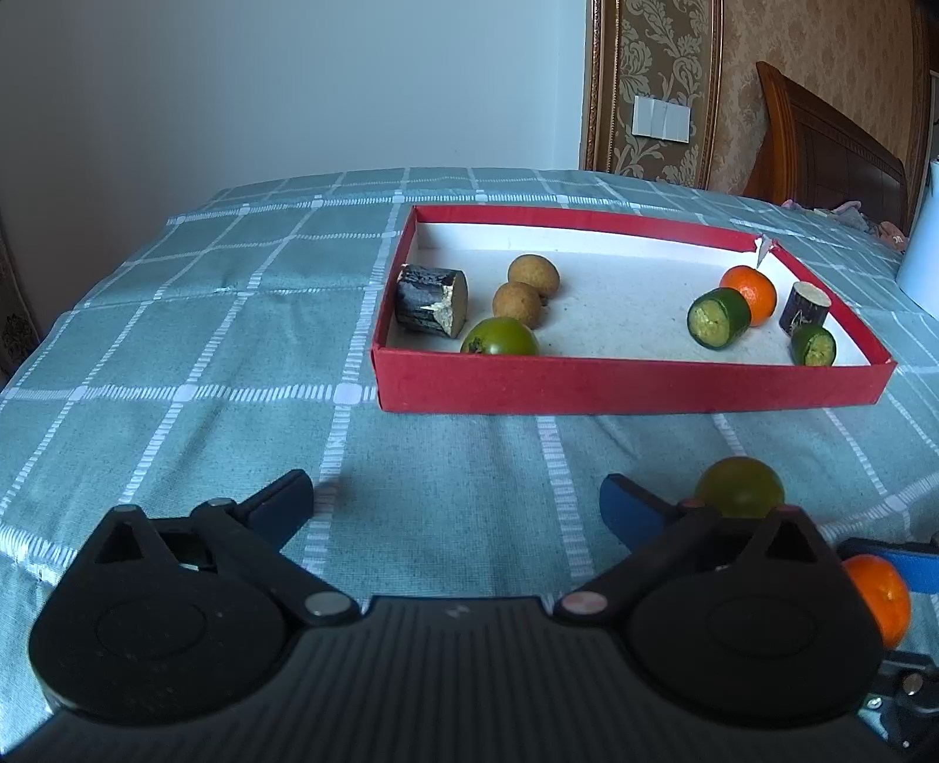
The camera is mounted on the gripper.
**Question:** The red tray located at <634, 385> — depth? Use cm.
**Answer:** 17.4 cm

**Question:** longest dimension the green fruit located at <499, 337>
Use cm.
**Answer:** 2.9 cm

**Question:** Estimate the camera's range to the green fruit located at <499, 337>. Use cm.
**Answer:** 17.7 cm

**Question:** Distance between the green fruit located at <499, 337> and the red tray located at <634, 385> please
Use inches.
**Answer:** 2.4 in

